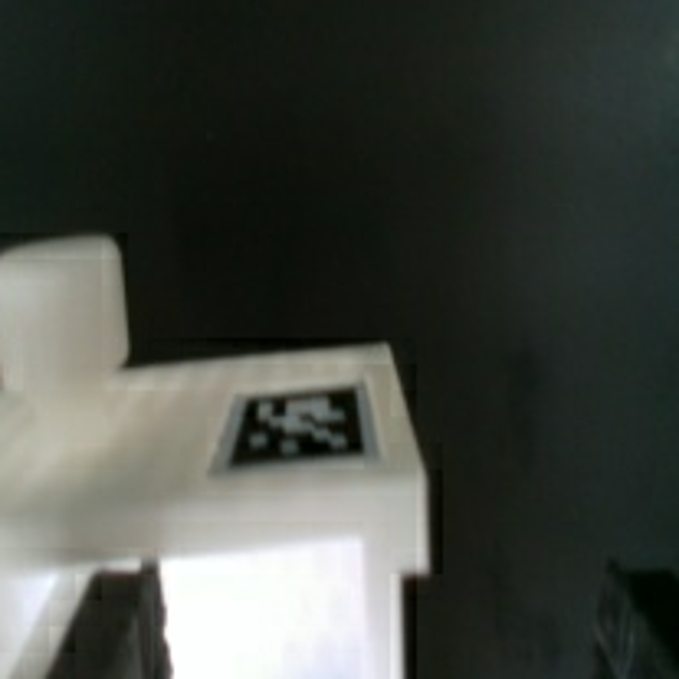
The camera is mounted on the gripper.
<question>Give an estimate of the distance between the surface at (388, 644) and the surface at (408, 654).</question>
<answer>roughly 0.051 m</answer>
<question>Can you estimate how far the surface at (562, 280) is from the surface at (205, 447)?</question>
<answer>roughly 0.076 m</answer>
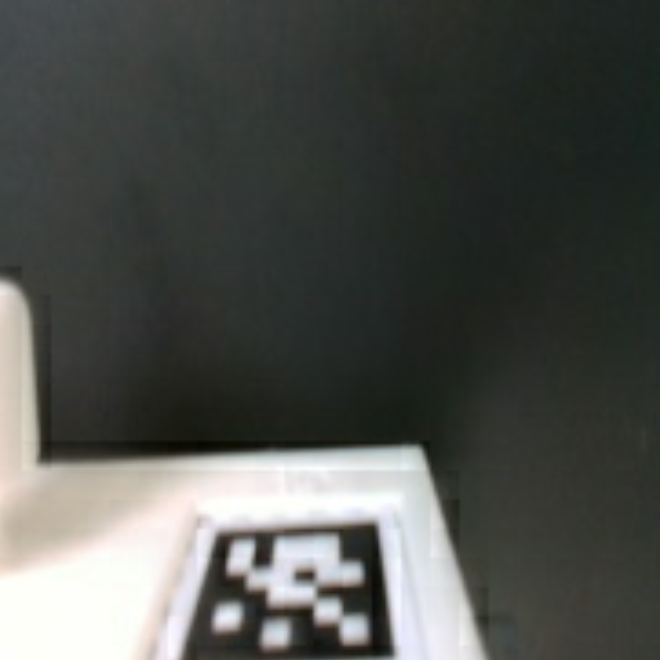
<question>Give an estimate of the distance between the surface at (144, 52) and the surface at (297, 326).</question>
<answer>roughly 0.033 m</answer>
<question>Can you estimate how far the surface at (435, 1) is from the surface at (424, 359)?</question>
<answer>roughly 0.032 m</answer>
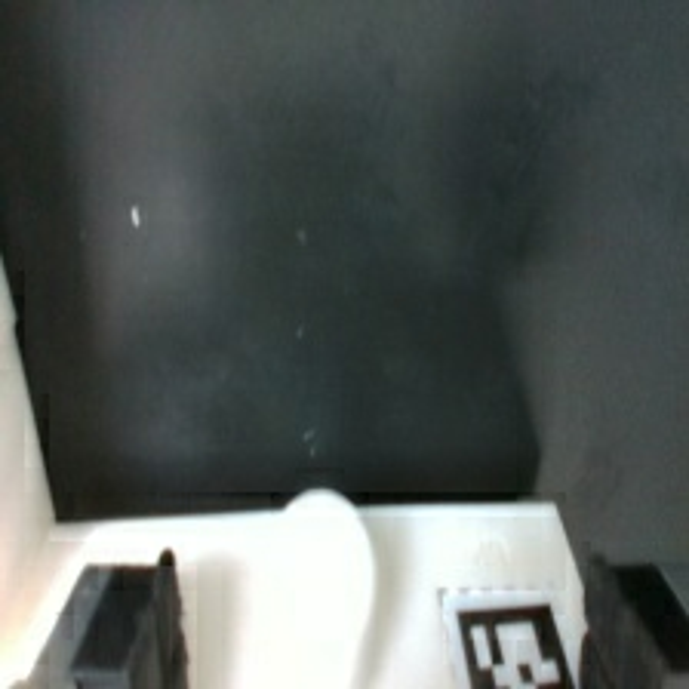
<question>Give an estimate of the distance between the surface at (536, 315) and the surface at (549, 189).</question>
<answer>roughly 0.016 m</answer>
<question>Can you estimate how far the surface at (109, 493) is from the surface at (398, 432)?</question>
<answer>roughly 0.064 m</answer>
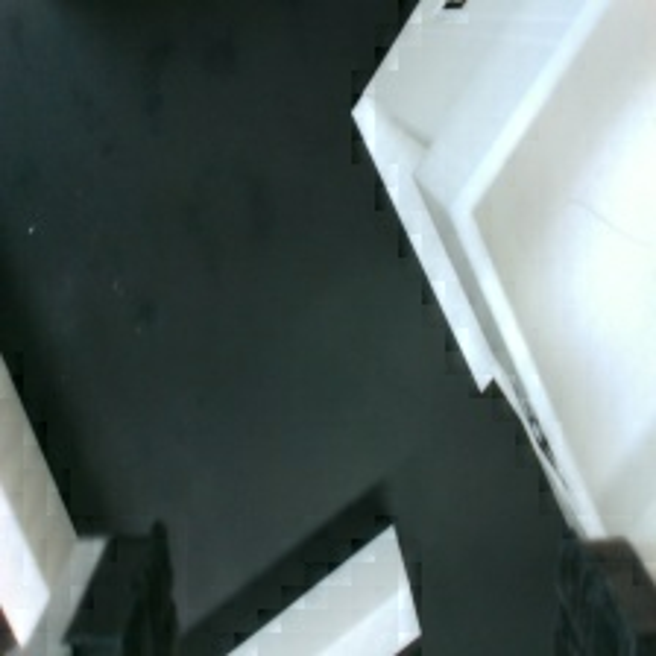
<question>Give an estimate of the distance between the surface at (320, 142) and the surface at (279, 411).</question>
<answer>roughly 0.082 m</answer>
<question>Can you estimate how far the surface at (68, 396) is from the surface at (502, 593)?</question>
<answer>roughly 0.254 m</answer>
